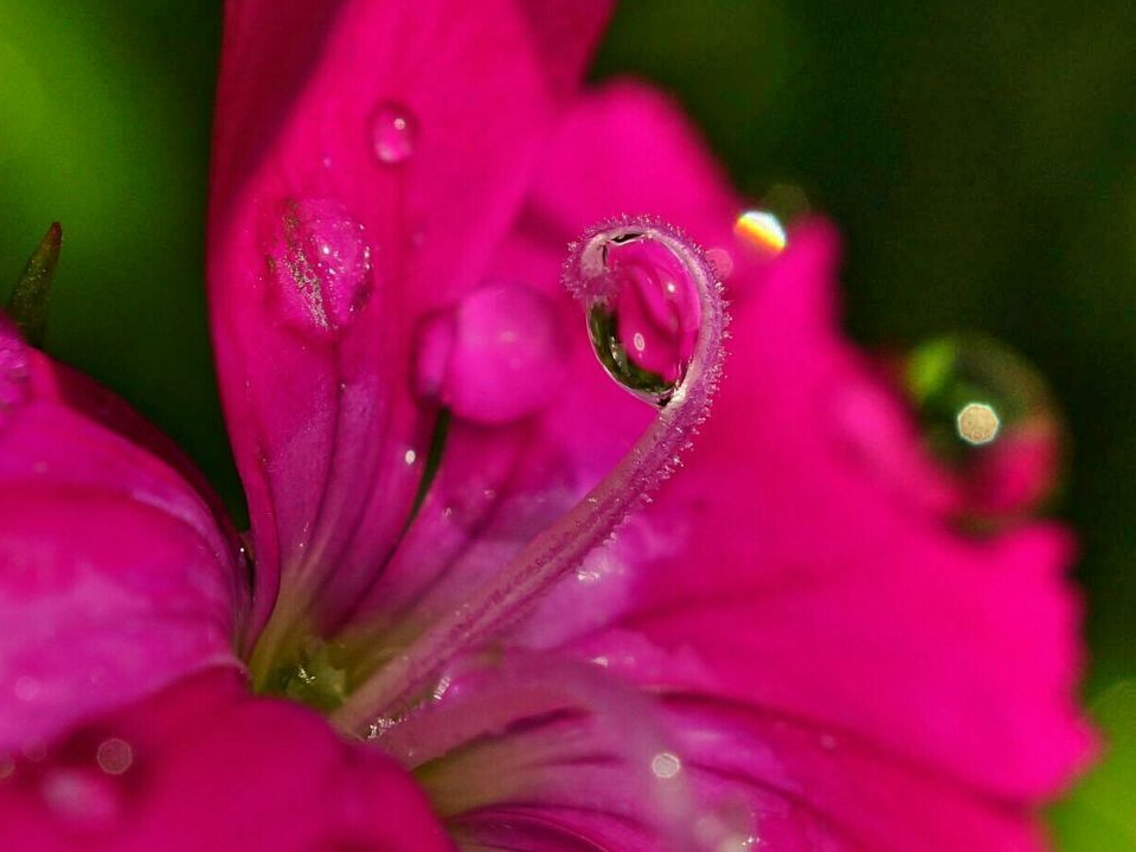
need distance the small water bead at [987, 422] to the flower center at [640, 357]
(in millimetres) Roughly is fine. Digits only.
10
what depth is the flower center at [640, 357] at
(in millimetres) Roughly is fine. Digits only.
31
